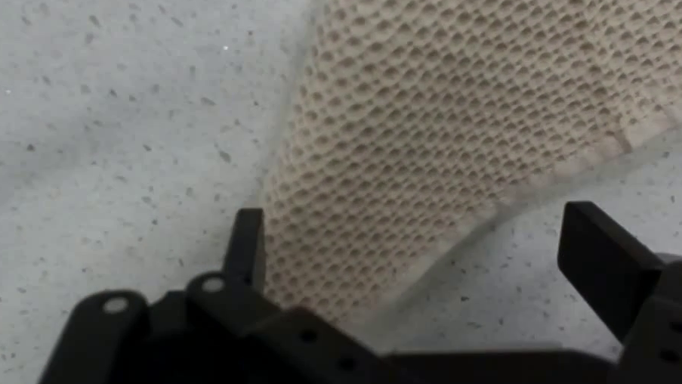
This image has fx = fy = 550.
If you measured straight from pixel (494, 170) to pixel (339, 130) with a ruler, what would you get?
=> 53 mm
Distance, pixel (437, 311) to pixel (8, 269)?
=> I'd say 160 mm.
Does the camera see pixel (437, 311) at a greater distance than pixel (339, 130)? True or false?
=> true
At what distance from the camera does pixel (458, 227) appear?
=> Around 193 mm.
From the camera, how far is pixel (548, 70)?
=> The depth is 168 mm.
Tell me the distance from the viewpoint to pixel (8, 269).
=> Close to 193 mm.
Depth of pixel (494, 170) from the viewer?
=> I'd say 182 mm.
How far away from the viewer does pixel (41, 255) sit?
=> Depth: 191 mm.
